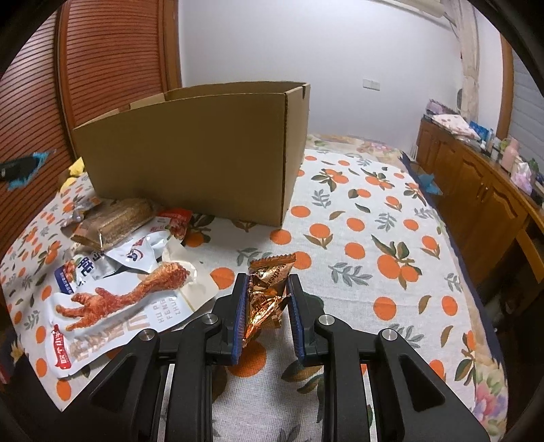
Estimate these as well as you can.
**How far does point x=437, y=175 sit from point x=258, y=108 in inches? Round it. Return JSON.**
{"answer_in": 74}

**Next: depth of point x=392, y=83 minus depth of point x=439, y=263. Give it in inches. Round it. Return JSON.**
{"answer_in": 48}

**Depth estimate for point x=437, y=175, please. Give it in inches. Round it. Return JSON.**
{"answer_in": 51}

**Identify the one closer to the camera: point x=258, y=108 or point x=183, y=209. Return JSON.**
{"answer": "point x=258, y=108"}

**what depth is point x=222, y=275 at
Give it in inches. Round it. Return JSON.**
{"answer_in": 6}

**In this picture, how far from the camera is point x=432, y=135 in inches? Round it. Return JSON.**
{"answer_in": 52}

